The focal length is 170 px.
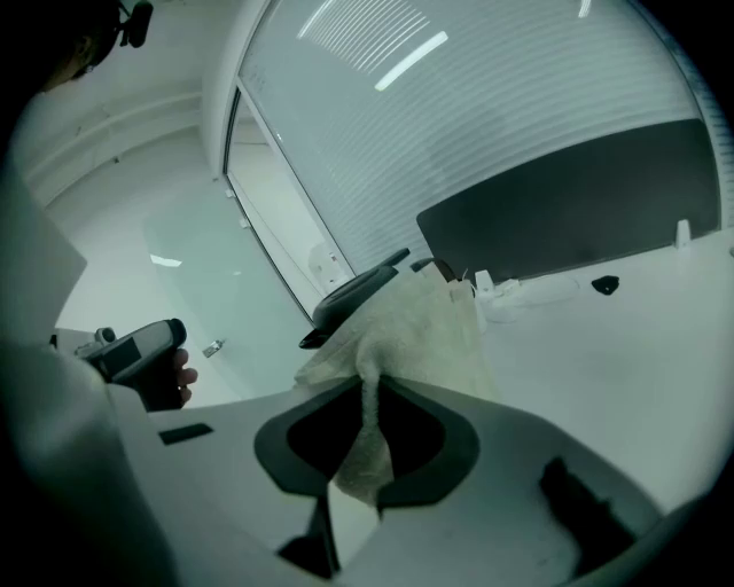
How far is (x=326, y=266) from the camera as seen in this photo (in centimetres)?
188.2

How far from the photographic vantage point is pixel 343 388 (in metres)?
0.09

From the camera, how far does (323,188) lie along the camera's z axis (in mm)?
603

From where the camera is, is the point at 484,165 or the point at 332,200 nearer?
the point at 484,165

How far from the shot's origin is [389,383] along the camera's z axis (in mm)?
96

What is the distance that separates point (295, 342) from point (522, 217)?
166.3 cm

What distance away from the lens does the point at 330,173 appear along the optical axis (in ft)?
1.80

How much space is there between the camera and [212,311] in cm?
106.1

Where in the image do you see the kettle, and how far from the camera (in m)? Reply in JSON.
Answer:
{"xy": [353, 299], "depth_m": 0.139}

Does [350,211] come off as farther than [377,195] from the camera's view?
Yes

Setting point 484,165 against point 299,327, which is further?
point 299,327

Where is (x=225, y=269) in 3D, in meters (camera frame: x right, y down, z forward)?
(-1.195, -0.195, 1.172)

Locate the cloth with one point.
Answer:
(414, 334)

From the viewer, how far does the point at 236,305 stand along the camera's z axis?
47.14 inches

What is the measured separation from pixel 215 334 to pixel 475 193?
168.0 centimetres

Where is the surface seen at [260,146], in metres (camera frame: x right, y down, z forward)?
(-1.485, -1.991, 1.678)

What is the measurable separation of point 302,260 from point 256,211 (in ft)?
2.51

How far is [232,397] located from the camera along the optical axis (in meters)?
1.02

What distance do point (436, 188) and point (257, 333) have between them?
1530 millimetres
